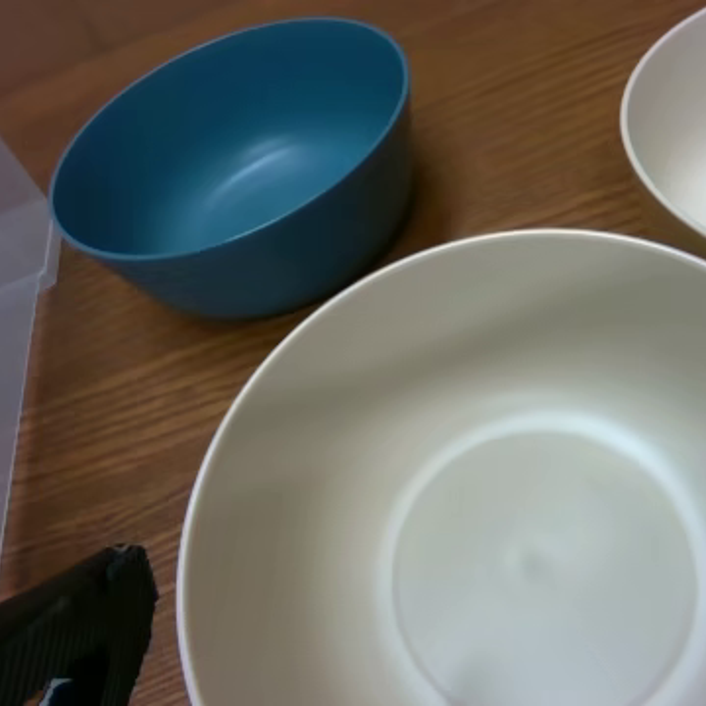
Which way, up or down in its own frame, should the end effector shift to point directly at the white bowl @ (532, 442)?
Down
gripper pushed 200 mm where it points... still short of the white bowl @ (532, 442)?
No
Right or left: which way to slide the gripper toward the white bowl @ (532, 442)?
Right
